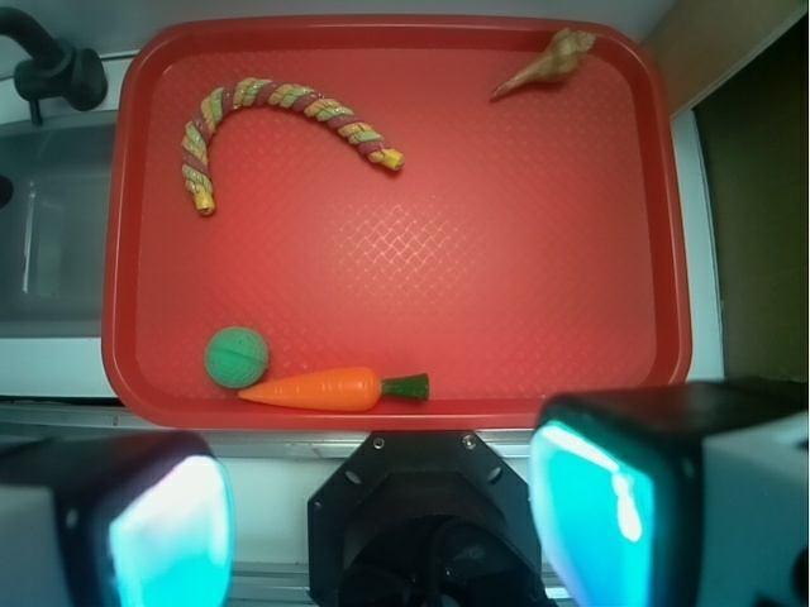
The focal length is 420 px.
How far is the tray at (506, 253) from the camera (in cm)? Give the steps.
Actual size ≈ 41.4 cm
Edge pixels: (109, 223), (680, 223)
Apparent size = 680 − 109 = 571 px
Distance from the camera = focal length × actual size / apparent size = 420 × 41.4 / 571 = 30.5 cm
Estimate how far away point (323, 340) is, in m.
0.292
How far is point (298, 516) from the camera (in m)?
0.286
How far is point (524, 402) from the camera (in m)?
0.286
